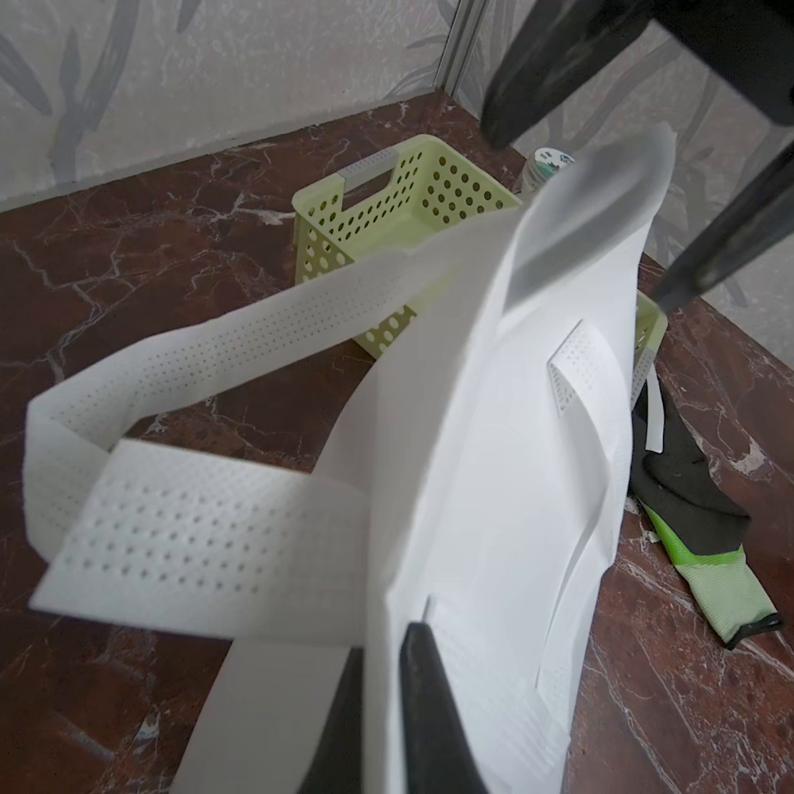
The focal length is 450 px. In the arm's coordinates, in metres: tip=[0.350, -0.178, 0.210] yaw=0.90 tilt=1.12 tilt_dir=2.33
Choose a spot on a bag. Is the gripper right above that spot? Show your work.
Bag: at (504, 530)
Going straight down, the gripper lands at: (298, 705)
Error right in the picture: about 0.050 m
Error up in the picture: about 0.040 m
Picture right, in the arm's axes = (cos(yaw), sin(yaw)) = (cos(0.90), sin(0.90)) = (0.622, 0.783)
Picture up, in the arm's axes = (-sin(yaw), cos(yaw)) = (-0.783, 0.622)
Move = error right * picture right + error up * picture up = 0.050 * (0.622, 0.783) + 0.040 * (-0.783, 0.622) = (0.000, 0.064) m
Target = tip + move = (0.350, -0.178) + (0.000, 0.064) = (0.350, -0.114) m
Distance to move = sqrt(0.000^2 + 0.064^2) = 0.064 m
Lined up (within 0.02 m)? 0.064 >= 0.02, so no
